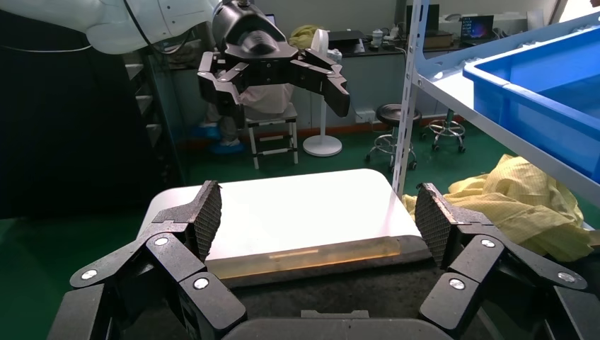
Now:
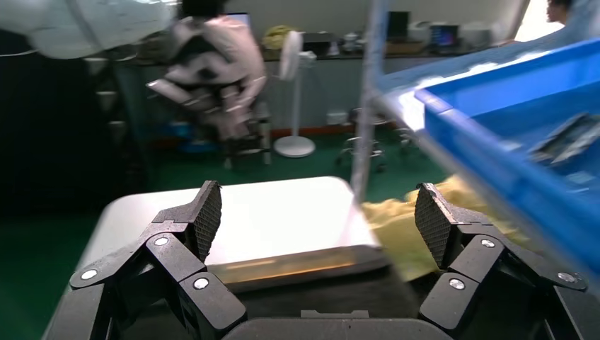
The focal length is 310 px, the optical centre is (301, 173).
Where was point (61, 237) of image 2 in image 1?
[102, 235]
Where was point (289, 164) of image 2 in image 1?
[317, 163]
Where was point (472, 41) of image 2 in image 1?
[508, 31]
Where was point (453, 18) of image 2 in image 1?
[484, 9]
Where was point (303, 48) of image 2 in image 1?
[329, 46]
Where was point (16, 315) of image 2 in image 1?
hidden
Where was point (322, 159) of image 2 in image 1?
[350, 157]
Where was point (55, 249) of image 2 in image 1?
[97, 247]
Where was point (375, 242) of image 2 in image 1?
[419, 233]
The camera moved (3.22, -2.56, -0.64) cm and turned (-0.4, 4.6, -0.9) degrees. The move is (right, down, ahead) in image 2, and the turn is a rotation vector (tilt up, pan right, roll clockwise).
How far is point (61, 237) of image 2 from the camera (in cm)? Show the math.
Same point in image 1: (102, 235)
Lens distortion: small
With the camera's turn undone = (102, 235) rotated by (0.4, -4.6, 0.9) degrees = (64, 233)
Parallax in y = 233 − 237 = -4 px, too small to triangulate
Depth by eye ≈ 181.9 cm
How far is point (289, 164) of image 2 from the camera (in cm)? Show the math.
Same point in image 1: (317, 163)
Lens distortion: small
With the camera's turn undone = (317, 163) rotated by (0.4, -4.6, 0.9) degrees = (292, 161)
Parallax in x = 292 − 289 = 3 px, too small to triangulate
Depth by eye ≈ 245.5 cm
